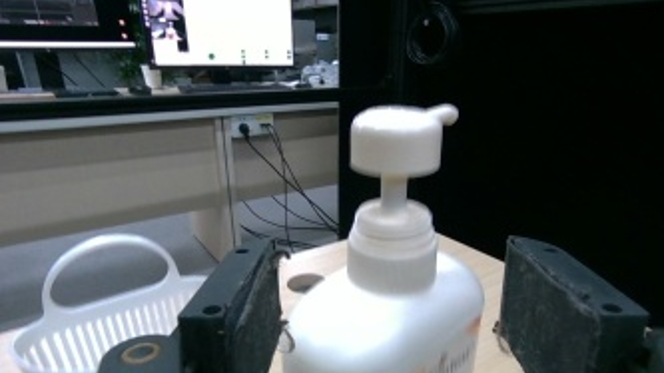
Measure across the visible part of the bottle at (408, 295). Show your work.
Real size ≈ 7.0 cm
Endpoints: (321, 282), (480, 307)
Size in pixels = √((480 - 321)² + (307 - 282)²) = 161 px
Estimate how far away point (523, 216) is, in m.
1.294
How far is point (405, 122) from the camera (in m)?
0.148
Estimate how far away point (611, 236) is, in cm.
110.6
